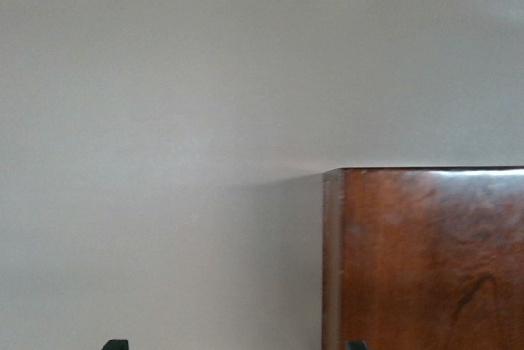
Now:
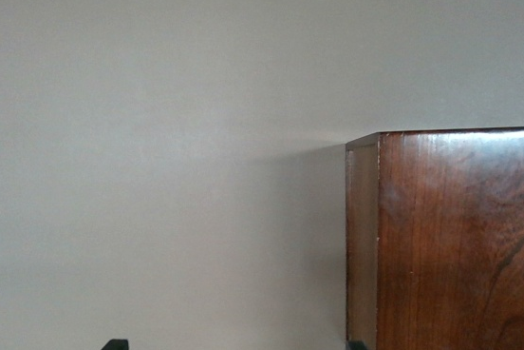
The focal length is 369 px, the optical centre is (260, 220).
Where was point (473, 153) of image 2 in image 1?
[433, 191]
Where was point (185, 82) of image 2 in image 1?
[169, 110]
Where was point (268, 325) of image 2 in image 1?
out of view
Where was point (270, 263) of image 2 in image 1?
[246, 289]
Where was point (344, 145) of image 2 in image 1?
[321, 175]
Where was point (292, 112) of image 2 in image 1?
[272, 142]
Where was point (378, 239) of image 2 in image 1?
[341, 272]
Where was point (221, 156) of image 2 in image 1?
[201, 182]
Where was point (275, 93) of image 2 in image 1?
[255, 123]
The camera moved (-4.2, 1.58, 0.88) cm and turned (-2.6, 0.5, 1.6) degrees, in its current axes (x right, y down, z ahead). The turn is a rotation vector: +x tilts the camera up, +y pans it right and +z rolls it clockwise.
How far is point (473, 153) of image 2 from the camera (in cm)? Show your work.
In image 1: (433, 191)
Lens distortion: small
Without the rotation = (433, 191) rotated by (2.6, -0.5, -1.6) degrees = (429, 169)
Disparity in x = 429 − 473 = -44 px
Pixels from centre = 429 − 260 = 169 px
Depth = (focal length × move right − pixels from centre × move ahead) / disparity = (369 × (-4.2) − 169 × 0.88) / (-44) = (-1549.8 − 148.72) / (-44) = -1698.52 / (-44) = 38.6 cm
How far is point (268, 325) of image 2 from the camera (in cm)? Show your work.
In image 1: out of view, so can't triangulate
Depth by eye ≈ 64.2 cm
